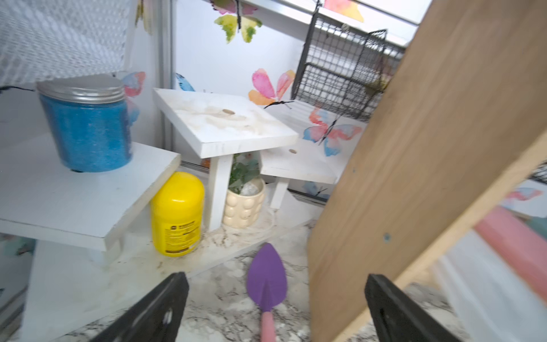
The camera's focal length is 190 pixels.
Input: If the image were flipped only top to bottom, which side of the purple trowel at x=266, y=277 would the yellow bottle at x=177, y=202 be on, left or right?
Output: left
Input: Taking image rows numbered from the bottom, is the row of the purple trowel at x=266, y=277 minus the row of the yellow bottle at x=177, y=202 negative or positive?
Output: negative
Input: With columns numbered from the right edge, is the column shift that would bring the yellow bottle at x=177, y=202 to the centre positive or negative?
Output: negative
